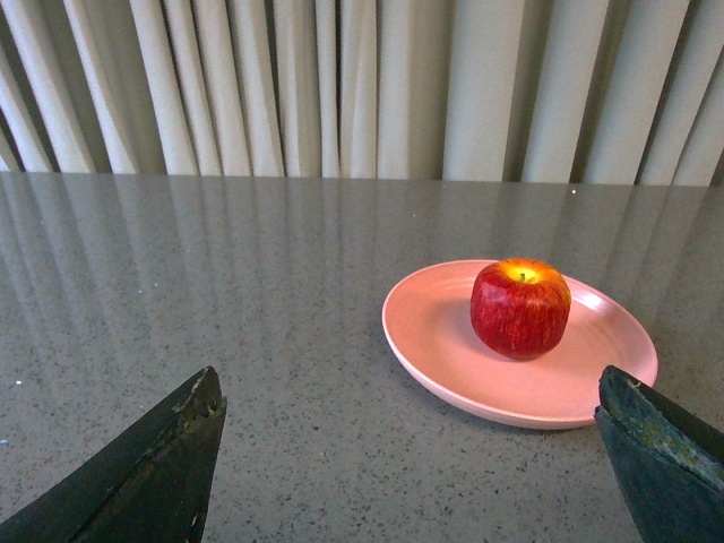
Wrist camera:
1. Hey, could you tell me where the apple sits relative to the gripper camera? Give me x, y, z in cm, with the axes defined as x right, y down, z forward.
(10.8, 1.1, 30.4)
